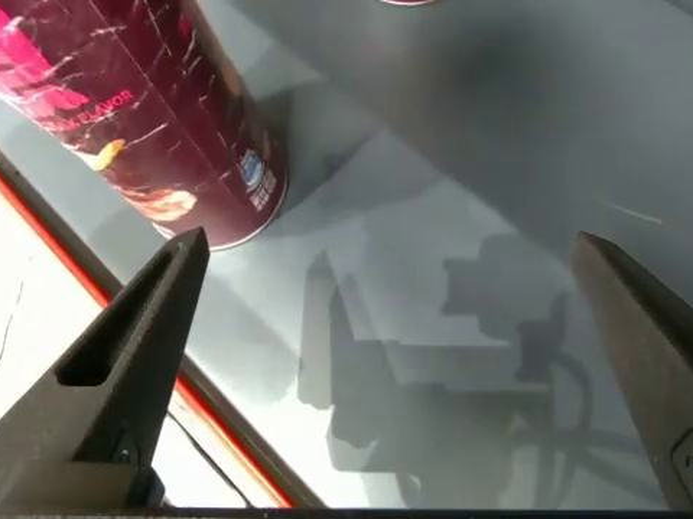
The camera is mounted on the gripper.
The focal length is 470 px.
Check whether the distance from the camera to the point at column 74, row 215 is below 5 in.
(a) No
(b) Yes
(a) No
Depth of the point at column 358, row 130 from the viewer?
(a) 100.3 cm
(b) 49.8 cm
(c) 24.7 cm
(c) 24.7 cm
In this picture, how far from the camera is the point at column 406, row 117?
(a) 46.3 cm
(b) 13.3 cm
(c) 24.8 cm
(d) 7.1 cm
(c) 24.8 cm
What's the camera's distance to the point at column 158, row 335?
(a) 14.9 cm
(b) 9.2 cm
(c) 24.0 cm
(b) 9.2 cm
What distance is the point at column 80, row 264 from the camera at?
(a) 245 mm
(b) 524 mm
(a) 245 mm
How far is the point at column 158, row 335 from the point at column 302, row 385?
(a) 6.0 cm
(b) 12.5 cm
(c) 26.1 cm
(b) 12.5 cm
